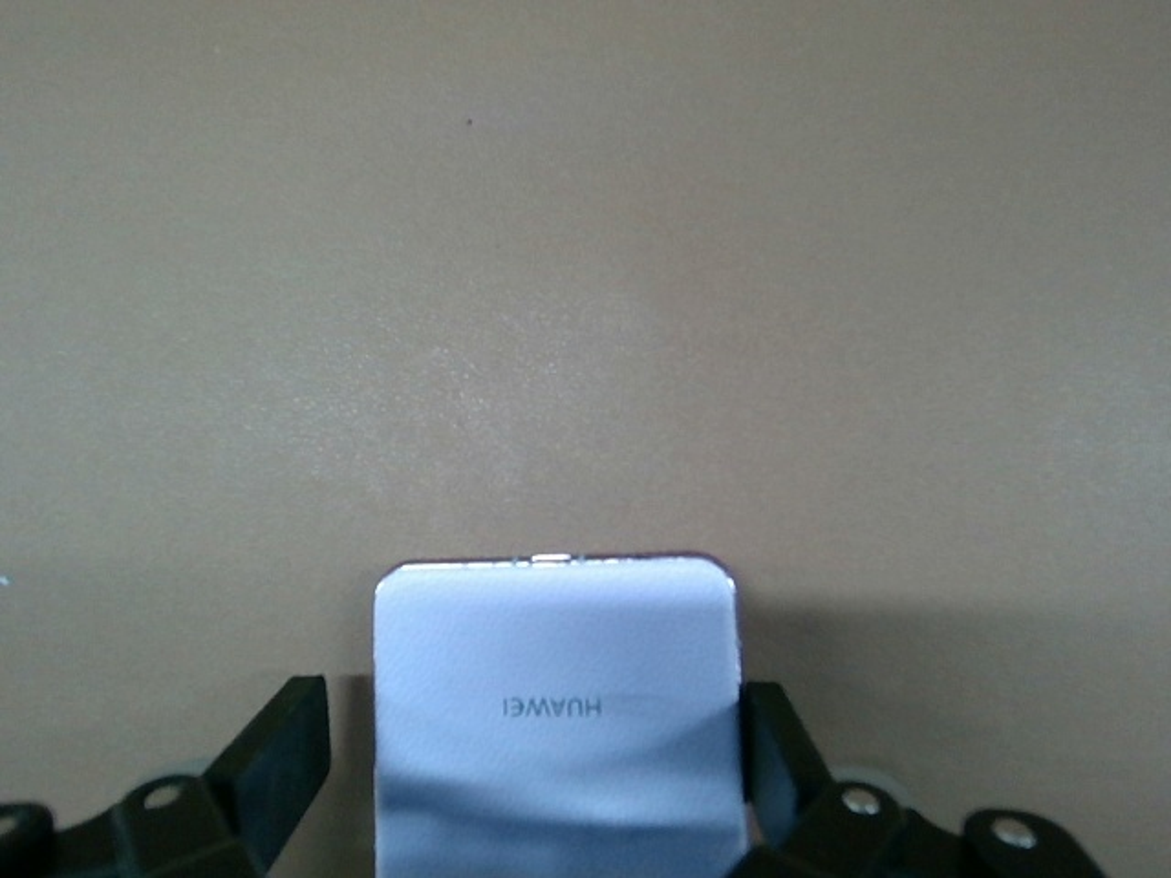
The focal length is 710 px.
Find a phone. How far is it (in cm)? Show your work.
Location: (558, 690)
Edge pixels: (376, 716), (738, 716)
Size in pixels = 738 − 376 = 362 px
Real size ≈ 7.4 cm
Distance from the camera = focal length × real size ÷ size in pixels = 710 × 7.4 ÷ 362 = 14.5 cm
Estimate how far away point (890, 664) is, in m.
0.16
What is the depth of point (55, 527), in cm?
16.7
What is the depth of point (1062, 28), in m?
0.17
